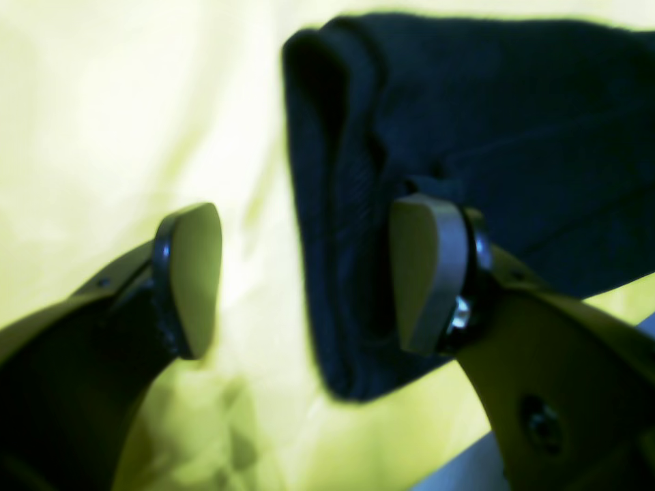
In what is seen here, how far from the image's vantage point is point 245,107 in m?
0.131

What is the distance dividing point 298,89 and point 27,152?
89 mm

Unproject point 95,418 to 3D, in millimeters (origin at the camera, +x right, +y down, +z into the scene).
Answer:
(-46, 34, 71)

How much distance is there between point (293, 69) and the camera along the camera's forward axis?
0.450ft

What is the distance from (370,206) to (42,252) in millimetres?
105

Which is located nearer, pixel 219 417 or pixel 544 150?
pixel 219 417

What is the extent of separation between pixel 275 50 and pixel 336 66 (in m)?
0.023

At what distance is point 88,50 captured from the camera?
0.348 feet

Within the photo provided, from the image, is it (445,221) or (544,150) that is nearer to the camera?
(445,221)

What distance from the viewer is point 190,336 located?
0.301 ft

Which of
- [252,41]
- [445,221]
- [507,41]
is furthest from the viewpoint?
[507,41]

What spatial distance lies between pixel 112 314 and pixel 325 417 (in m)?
0.114

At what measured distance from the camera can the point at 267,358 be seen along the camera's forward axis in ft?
0.467

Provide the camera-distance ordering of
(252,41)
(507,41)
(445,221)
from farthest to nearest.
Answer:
(507,41)
(252,41)
(445,221)

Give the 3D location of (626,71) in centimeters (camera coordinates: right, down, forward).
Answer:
(19.2, -11.1, 24.3)

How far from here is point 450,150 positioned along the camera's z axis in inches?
6.44

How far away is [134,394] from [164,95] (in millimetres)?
90

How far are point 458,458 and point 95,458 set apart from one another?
0.198 m

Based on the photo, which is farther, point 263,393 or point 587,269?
point 587,269

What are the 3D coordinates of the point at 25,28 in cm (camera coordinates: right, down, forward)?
(-8.3, -6.0, 9.8)

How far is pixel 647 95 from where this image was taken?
25.7 centimetres

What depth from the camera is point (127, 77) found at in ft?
0.367

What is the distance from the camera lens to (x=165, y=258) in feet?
0.267
